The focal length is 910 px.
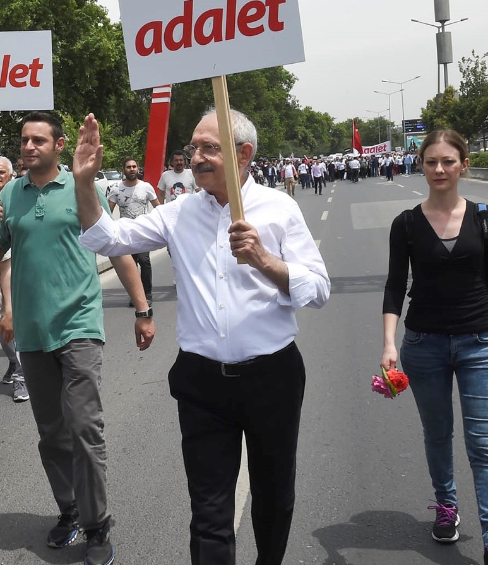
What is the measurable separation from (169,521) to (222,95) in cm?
229

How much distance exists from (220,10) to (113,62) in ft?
146

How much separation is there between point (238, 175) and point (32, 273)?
1462 mm

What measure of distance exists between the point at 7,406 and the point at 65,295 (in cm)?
310

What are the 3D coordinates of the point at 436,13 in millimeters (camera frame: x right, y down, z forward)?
(15105, -21101, 72016)

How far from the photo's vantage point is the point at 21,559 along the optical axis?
417cm

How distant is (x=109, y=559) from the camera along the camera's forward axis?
402cm

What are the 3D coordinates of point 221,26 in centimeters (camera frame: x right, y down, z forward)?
(-8, -92, 328)

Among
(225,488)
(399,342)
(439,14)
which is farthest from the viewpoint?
(439,14)

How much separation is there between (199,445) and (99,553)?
112cm

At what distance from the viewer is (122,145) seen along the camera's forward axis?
39.8 meters

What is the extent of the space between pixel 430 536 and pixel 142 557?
4.31 ft

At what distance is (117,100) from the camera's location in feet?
171

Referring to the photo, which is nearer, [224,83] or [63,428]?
[224,83]

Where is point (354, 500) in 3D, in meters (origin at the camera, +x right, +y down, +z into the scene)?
(0.56, 1.12, 4.66)

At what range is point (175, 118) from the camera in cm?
6765

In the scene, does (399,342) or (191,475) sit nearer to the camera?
(191,475)

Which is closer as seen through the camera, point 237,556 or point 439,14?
point 237,556

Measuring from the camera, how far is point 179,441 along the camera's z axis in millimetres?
5782

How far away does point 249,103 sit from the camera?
70539mm

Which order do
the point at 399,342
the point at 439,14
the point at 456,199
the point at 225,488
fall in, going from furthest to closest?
the point at 439,14
the point at 399,342
the point at 456,199
the point at 225,488

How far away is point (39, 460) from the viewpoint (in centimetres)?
558

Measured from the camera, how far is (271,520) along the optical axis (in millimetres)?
3375
